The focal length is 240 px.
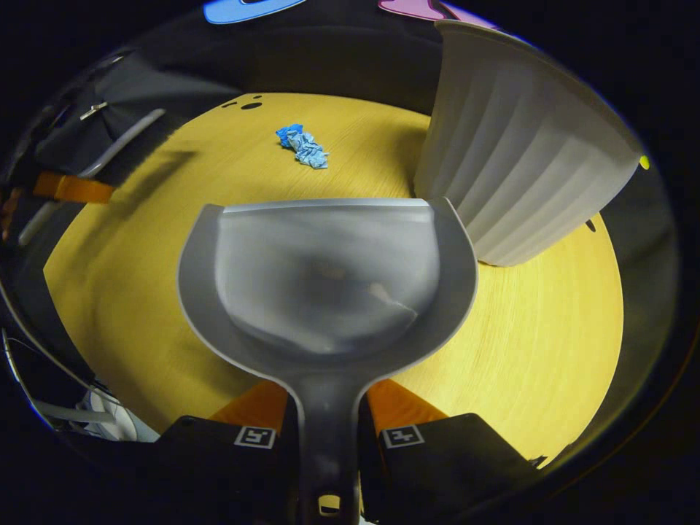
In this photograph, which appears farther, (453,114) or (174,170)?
(174,170)

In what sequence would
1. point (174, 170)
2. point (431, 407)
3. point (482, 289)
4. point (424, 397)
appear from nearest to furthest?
point (431, 407) → point (424, 397) → point (482, 289) → point (174, 170)

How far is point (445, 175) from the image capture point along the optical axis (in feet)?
0.566

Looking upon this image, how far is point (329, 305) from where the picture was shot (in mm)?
153

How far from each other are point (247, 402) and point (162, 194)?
330mm

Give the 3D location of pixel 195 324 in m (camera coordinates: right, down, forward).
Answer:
(-0.084, 0.039, 0.103)

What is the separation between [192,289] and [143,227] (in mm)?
202

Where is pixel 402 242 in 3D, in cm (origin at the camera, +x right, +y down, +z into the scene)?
(3.9, -1.7, 17.0)

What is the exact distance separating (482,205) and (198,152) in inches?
16.19

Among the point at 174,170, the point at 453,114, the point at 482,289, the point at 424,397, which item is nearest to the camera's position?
the point at 453,114

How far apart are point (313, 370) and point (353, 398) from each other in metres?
0.034

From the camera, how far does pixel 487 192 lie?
0.143 m

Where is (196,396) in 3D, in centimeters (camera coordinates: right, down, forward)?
(-12.4, 12.7, 13.1)

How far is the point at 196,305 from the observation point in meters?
0.118

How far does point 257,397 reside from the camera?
0.089m

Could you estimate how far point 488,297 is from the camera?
194 mm

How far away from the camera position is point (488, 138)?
0.112 metres

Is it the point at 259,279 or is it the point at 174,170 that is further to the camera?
the point at 174,170

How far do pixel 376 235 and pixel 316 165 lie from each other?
0.153 metres

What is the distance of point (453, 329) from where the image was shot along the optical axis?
10.8 centimetres

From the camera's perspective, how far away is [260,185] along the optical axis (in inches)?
9.74

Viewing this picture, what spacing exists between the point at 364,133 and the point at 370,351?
0.345 metres

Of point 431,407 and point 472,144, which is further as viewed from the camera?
point 472,144
